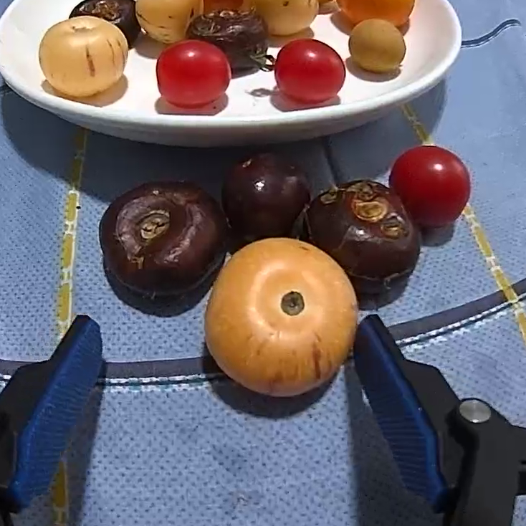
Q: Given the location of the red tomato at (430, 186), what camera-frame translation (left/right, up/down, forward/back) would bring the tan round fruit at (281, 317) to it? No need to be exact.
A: 57 millimeters right, 35 millimeters up and 33 millimeters forward
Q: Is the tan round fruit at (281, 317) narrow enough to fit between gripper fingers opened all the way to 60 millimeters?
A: Yes
